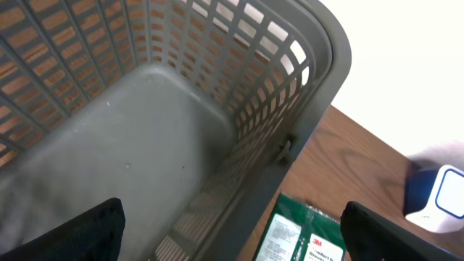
Prompt: How do I reposition the tool tip sideways and up or down so it's aimed at the green packet?
A: left by 5 in, up by 11 in
B: left by 5 in, down by 11 in
C: right by 5 in, up by 11 in
D: right by 5 in, down by 11 in
Response: D

Prompt: How deep is the green packet relative to the fingertips, in the gripper's pointing direction?
A: 8 in
B: 12 in
C: 5 in
Response: A

Prompt: To center the gripper on the grey plastic basket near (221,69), go left or right?
A: right
B: left
Response: B

